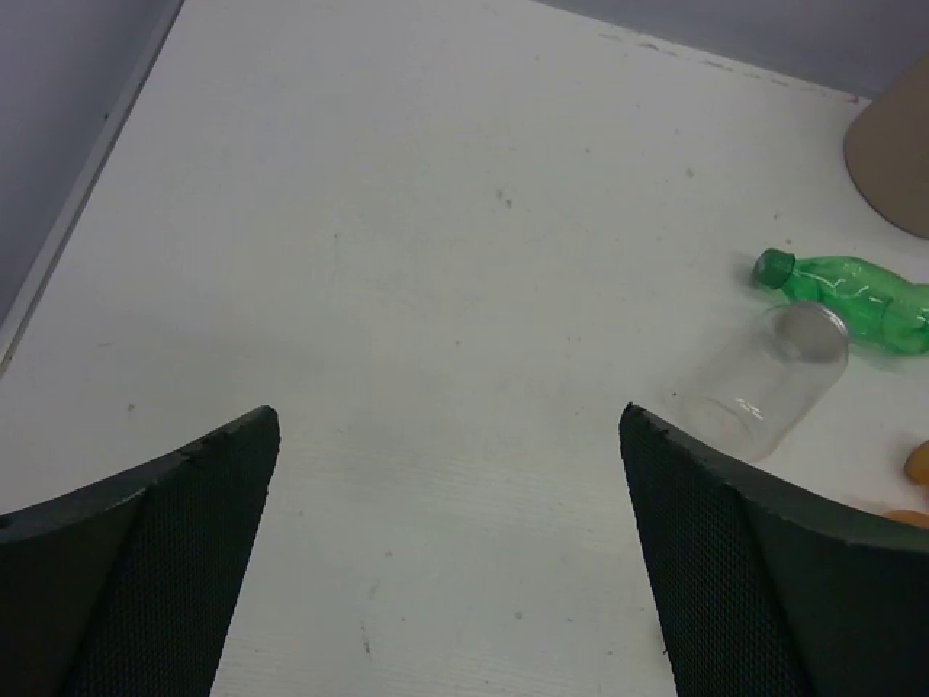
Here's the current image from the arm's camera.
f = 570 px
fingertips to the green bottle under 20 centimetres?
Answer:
No.
